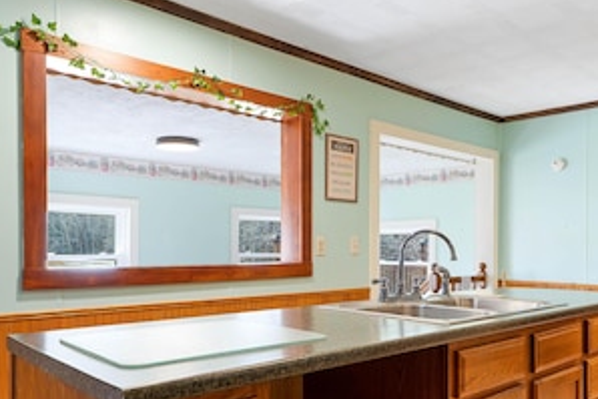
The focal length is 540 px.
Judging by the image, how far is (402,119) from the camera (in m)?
3.94

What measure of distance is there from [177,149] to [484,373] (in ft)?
13.9

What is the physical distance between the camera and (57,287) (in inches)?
89.9

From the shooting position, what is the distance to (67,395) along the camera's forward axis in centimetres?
104

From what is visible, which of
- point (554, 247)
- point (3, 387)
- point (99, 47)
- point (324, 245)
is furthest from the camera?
point (554, 247)

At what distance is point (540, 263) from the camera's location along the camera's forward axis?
4468 millimetres

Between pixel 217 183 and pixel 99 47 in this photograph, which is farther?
pixel 217 183

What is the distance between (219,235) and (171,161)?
111cm

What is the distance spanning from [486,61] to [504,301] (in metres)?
1.79

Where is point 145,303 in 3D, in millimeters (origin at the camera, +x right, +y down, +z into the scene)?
(-717, 503, 2538)

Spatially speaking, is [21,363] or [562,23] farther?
[562,23]

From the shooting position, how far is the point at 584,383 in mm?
2027

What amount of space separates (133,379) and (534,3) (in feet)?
8.41

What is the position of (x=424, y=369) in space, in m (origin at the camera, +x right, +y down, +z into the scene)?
(0.36, 0.49, 1.49)

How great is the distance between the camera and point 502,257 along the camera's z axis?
4717 millimetres

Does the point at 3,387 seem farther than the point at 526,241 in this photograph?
No

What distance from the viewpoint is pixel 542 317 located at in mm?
1787

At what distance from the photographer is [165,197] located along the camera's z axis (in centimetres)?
646

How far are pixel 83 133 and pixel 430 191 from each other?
12.2 feet

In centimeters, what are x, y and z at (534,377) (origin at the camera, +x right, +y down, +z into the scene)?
(81, 61, 176)

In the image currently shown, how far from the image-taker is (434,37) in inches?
121

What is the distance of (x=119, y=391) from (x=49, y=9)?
2.02m

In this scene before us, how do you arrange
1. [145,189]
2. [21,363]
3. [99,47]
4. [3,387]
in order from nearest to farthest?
[21,363], [3,387], [99,47], [145,189]
